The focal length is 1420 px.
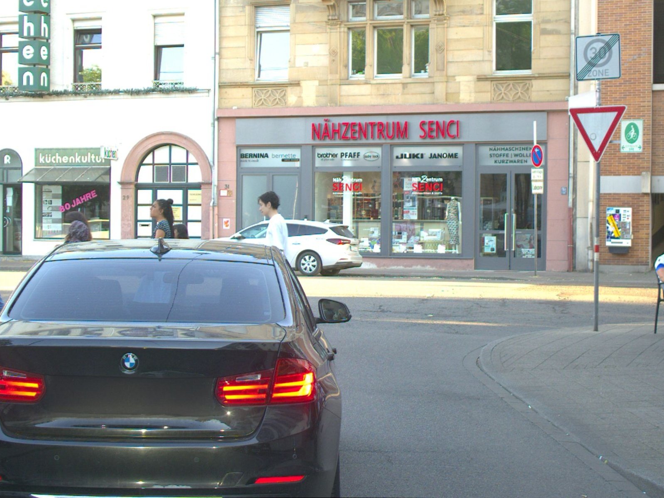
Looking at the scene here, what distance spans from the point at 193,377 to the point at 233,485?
47 centimetres

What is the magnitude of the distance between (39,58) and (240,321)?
3865 centimetres

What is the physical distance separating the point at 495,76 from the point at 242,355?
34478 millimetres

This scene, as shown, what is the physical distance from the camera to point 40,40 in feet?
147

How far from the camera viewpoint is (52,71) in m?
43.5

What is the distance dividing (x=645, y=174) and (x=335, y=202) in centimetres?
956

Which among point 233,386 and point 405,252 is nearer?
point 233,386

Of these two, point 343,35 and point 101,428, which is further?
point 343,35

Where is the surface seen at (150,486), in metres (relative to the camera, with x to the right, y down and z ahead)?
(-0.74, 0.95, 5.75)

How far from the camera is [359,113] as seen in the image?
4096 centimetres

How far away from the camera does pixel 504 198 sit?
135 feet

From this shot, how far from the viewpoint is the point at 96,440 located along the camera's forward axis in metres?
5.80

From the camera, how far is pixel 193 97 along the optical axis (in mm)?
42893

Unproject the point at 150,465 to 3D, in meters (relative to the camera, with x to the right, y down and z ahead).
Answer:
(-0.74, 0.87, 5.77)

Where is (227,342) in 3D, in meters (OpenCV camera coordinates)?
(-0.44, 0.39, 5.94)

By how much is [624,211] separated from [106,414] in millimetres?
33476

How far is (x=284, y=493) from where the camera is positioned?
580 cm

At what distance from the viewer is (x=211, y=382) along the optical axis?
229 inches

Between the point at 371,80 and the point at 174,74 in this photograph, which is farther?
the point at 174,74

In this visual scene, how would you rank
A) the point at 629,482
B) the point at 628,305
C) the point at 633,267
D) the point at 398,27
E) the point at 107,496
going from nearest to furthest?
the point at 107,496, the point at 629,482, the point at 628,305, the point at 633,267, the point at 398,27

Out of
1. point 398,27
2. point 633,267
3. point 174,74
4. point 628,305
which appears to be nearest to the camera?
point 628,305

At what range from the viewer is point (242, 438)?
582 centimetres

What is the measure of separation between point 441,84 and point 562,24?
3.75 meters
